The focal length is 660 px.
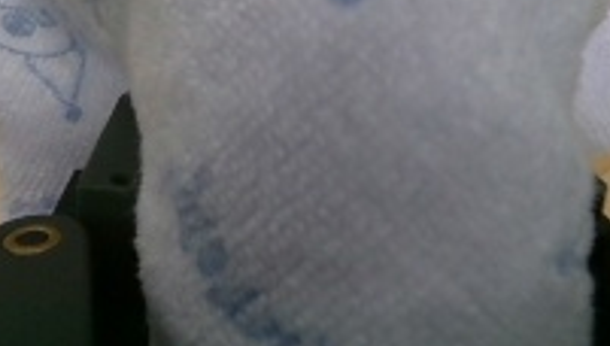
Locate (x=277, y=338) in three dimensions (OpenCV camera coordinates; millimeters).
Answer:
(-3, 16, 65)

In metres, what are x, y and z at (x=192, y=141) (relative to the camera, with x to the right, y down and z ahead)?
(-0.011, -0.003, 0.063)

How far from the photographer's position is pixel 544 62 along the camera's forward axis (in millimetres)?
66

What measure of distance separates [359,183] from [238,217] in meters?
0.012

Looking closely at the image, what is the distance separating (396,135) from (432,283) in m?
0.014

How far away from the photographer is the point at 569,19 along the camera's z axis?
67mm

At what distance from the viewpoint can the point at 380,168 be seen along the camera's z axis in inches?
2.41

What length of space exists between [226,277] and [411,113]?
2.4 cm

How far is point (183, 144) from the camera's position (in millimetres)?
64

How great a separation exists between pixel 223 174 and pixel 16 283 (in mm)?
26

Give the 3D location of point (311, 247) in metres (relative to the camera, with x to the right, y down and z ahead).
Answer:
(0.000, 0.007, 0.063)

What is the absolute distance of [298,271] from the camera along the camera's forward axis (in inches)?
2.49

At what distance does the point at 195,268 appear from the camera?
2.57 inches

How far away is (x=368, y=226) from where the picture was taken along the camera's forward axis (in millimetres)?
62

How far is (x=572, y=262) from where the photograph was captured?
0.237 ft

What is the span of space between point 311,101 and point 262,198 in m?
0.010

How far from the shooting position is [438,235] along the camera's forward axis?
6.3 centimetres
